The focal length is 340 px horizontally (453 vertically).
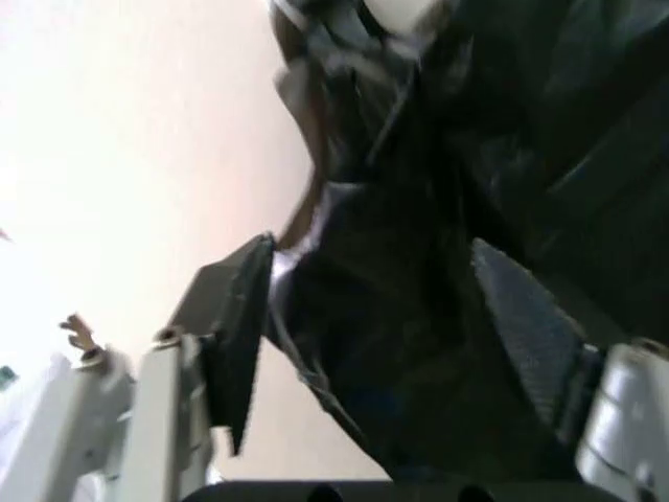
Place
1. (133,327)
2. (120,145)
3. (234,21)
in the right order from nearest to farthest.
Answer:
(234,21) → (120,145) → (133,327)

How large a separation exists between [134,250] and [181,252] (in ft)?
0.26

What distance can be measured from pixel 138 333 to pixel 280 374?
232mm

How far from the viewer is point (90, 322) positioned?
0.53 m

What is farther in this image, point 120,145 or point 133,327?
point 133,327

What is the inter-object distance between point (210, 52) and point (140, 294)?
0.29 m

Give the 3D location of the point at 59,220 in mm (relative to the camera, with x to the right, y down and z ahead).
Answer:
(-373, -33, 462)

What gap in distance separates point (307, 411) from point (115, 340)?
324 millimetres

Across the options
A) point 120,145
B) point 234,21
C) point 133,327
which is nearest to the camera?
point 234,21

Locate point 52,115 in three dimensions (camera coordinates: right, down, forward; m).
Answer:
(-0.317, -0.117, 0.384)

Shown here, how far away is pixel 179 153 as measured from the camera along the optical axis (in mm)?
330

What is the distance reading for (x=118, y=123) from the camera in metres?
0.35

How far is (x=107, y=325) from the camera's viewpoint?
517 millimetres

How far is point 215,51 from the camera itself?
27.4 cm

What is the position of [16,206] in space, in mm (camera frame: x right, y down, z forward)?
(-459, -50, 491)

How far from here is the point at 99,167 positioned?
385mm

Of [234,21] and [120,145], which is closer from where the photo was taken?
[234,21]

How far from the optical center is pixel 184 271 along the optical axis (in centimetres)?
40.1

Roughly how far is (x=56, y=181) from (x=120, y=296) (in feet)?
0.44

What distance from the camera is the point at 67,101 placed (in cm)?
36.5

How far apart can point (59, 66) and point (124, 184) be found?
0.345 ft

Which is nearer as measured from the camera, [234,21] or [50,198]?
[234,21]

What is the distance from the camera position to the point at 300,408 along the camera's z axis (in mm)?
435
